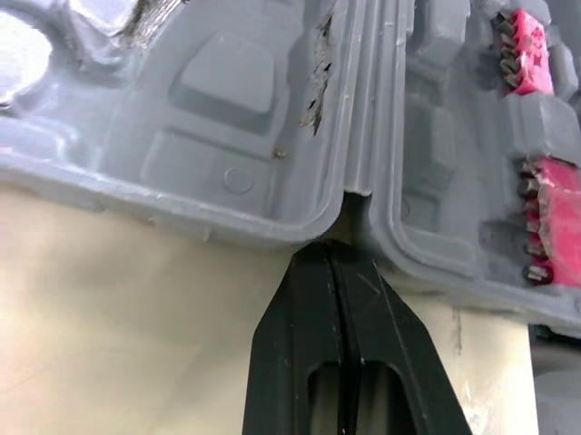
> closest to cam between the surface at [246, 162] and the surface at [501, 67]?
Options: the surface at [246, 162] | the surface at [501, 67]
the surface at [246, 162]
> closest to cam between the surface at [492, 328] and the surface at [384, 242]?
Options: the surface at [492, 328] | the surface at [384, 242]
the surface at [384, 242]
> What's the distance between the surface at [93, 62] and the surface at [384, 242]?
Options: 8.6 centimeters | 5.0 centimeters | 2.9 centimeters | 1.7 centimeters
8.6 centimeters
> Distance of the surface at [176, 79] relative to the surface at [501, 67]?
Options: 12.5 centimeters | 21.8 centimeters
12.5 centimeters
